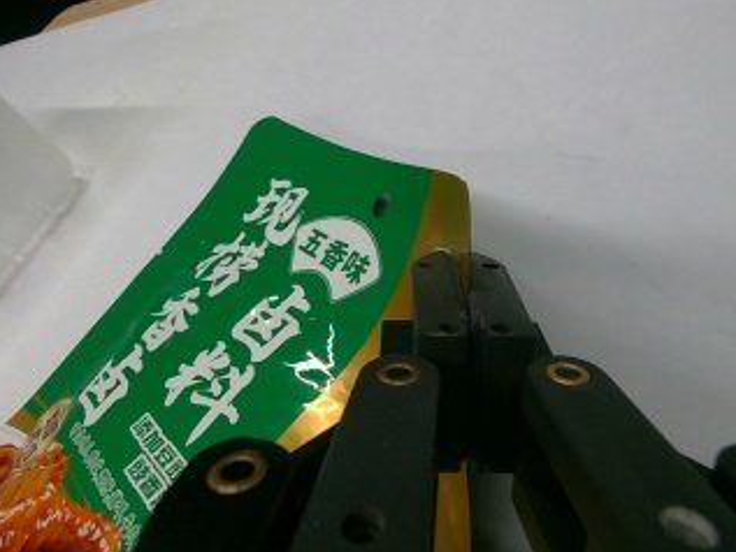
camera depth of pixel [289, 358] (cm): 14.1
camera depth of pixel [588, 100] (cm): 15.2
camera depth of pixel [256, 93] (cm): 25.1
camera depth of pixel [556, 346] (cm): 11.7
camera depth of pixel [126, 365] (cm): 16.8
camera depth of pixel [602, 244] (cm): 12.4
